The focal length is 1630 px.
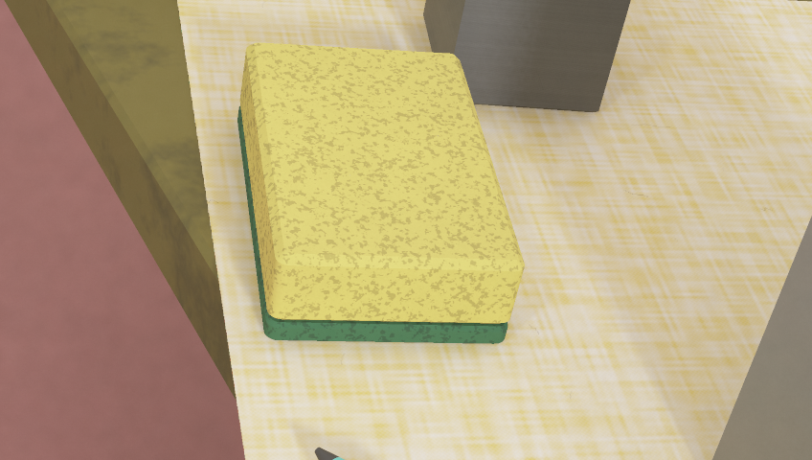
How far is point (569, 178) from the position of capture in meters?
0.47

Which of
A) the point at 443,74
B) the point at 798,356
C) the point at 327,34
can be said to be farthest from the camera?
the point at 327,34

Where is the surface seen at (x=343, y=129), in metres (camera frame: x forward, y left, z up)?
(0.424, 0.016, 0.026)

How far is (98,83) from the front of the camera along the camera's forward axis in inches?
18.62

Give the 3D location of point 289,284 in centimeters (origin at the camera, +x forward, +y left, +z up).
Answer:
(38.5, 2.7, -1.3)

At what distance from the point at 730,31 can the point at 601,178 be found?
0.361ft

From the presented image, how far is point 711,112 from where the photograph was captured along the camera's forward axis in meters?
0.51

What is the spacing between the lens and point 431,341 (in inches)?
15.92

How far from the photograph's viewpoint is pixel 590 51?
1.588 feet

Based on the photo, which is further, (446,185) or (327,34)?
(327,34)

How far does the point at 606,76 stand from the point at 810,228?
16.2 cm

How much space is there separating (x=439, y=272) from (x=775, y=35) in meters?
0.22

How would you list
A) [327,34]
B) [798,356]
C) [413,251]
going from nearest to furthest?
[798,356]
[413,251]
[327,34]

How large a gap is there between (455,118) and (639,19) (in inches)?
5.38

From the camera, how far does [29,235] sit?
5.765 ft

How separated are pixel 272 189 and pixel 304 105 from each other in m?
0.04

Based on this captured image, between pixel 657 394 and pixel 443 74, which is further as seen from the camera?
pixel 443 74

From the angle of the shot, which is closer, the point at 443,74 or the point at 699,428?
the point at 699,428

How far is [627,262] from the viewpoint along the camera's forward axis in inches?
17.51

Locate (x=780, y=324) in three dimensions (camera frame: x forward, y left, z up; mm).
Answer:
(351, -81, -20)

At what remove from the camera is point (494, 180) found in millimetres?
418

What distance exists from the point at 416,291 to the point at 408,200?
2.5 centimetres

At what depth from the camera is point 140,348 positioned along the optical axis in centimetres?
165.1
